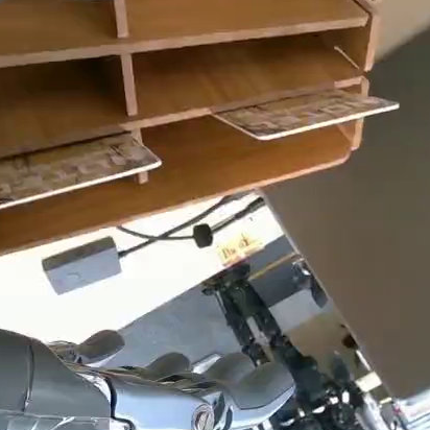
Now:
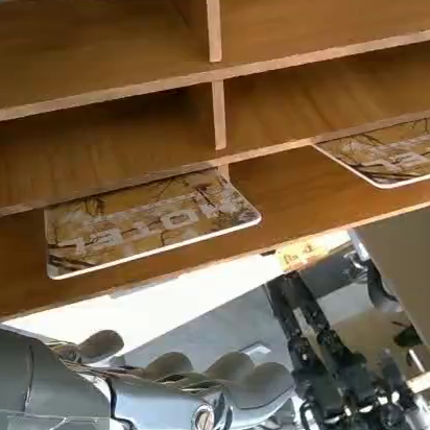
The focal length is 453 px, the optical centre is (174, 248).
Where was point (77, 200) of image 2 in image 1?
[6, 159]
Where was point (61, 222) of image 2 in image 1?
out of view
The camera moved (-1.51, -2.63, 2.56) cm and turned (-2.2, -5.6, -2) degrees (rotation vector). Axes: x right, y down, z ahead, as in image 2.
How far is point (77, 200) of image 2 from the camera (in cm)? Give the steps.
Same point in image 1: (6, 159)
Lens distortion: small
With the camera's turn undone = (6, 159) rotated by (2.2, 5.6, 2) degrees = (57, 139)
Disparity in y = 139 - 200 = -61 px
Pixels from centre = 139 - 248 = -109 px
Depth = (focal length * move down - pixels from centre * move ahead) / disparity = (453 * (-2.63) - (-109) * 2.56) / (-61) = (-1191.39 - (-279.04)) / (-61) = -912.35 / (-61) = 15.0 cm
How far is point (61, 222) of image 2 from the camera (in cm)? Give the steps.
Same point in image 1: out of view, so can't triangulate
Depth by eye ≈ 13.0 cm
